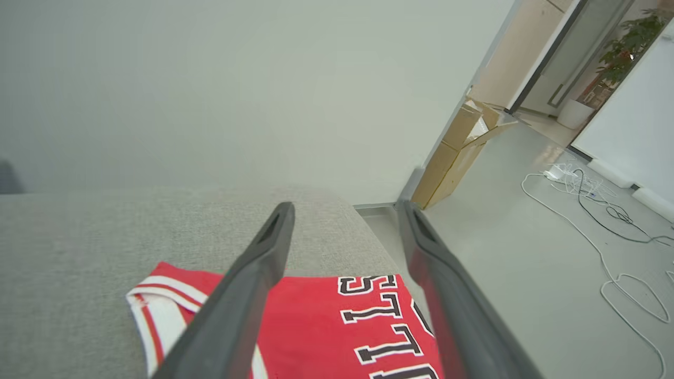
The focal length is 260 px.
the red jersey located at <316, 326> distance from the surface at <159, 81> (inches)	18.4
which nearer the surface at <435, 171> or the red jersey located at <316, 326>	red jersey located at <316, 326>
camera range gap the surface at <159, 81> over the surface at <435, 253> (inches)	13.9
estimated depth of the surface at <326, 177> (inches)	27.9
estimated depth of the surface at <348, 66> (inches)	21.1
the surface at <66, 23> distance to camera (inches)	13.4
